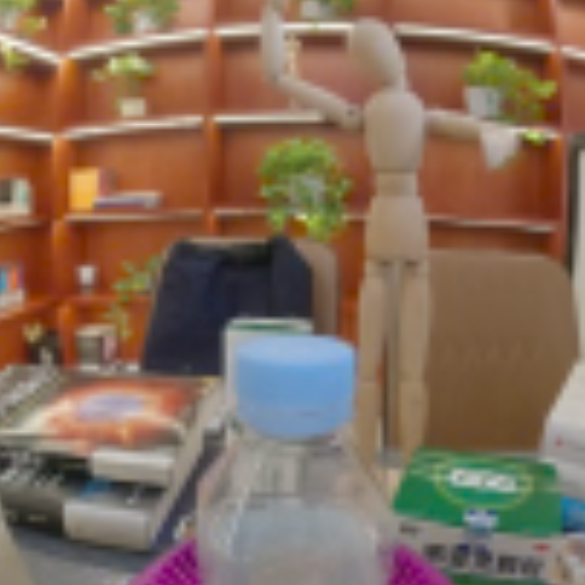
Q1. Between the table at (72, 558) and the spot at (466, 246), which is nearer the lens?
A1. The table at (72, 558) sits closer.

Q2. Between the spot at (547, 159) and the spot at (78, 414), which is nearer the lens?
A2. The spot at (78, 414) sits closer.

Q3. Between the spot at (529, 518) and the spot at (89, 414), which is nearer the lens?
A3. The spot at (529, 518) sits closer.

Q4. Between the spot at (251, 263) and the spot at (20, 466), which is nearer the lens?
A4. The spot at (20, 466) sits closer.

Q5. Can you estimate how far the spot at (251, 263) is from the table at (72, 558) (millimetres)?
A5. 737 mm or so.

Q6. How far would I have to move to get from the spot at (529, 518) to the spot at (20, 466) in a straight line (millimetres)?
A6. Straight line: 336 mm.

